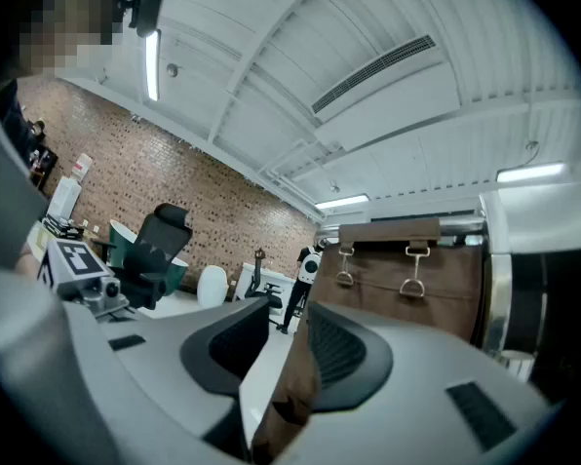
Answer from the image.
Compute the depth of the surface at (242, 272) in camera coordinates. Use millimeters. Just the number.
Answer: 2812
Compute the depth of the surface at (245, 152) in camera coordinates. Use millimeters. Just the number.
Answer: 2775
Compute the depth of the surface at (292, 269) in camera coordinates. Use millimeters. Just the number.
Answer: 3605
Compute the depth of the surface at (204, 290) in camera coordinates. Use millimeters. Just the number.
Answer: 2075
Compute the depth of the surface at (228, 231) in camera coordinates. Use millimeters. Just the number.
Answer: 2726
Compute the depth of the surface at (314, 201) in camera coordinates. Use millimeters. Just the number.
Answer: 3526
